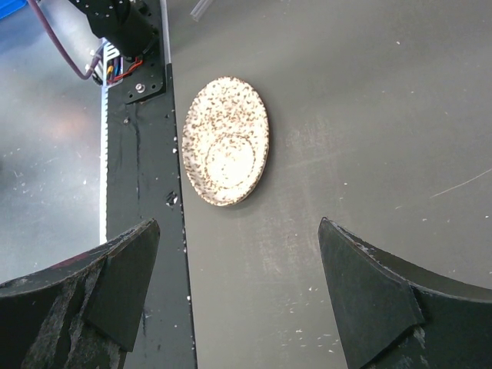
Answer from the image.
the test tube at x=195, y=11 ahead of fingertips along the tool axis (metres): 0.410
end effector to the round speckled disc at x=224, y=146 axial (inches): 7.6
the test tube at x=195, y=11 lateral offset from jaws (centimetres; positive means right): -7.0
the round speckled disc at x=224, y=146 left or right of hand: left
